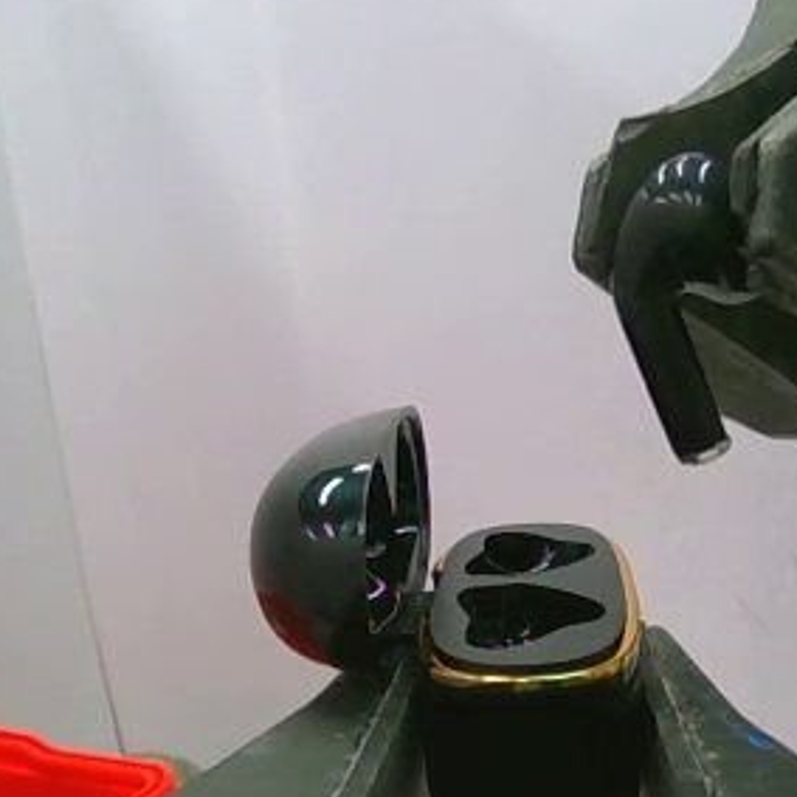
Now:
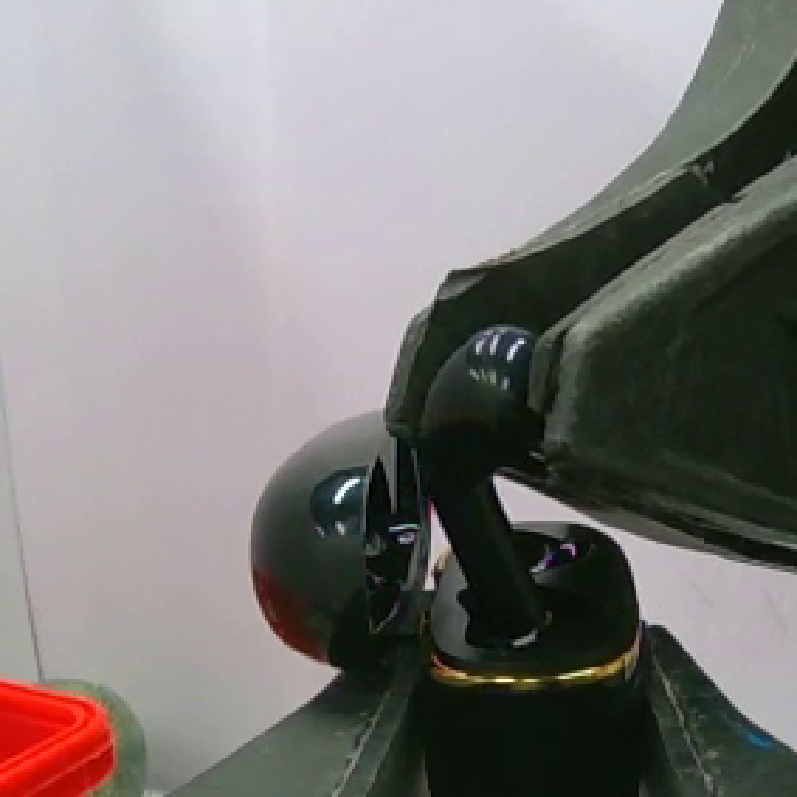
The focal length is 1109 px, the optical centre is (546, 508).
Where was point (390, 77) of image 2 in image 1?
[401, 145]
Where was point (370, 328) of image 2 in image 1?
[405, 385]
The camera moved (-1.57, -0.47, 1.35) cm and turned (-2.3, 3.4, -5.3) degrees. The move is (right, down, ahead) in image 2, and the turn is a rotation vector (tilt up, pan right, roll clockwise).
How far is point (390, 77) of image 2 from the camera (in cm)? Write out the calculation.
Same point in image 1: (401, 145)
Lens distortion: small
Without the rotation = (401, 145) rotated by (2.3, -3.4, 5.3) degrees = (368, 76)
Disparity in x = 368 - 390 = -22 px
Pixels from centre = 368 - 546 = -178 px
Depth = (focal length × move right - pixels from centre × move ahead) / disparity = (1109 × (-1.57) - (-178) × 1.35) / (-22) = (-1741.13 - (-240.3)) / (-22) = -1500.83 / (-22) = 68.2 cm
